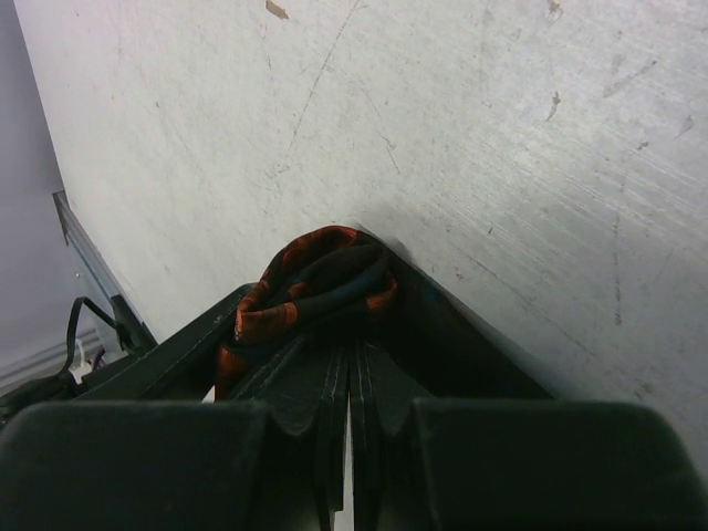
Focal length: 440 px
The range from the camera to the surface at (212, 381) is 11.7 cm.
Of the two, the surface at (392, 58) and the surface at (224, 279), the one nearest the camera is the surface at (392, 58).
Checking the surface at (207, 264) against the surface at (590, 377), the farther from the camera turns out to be the surface at (207, 264).
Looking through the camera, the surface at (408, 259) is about 13.3 cm away.
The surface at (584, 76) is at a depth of 8.1 cm.
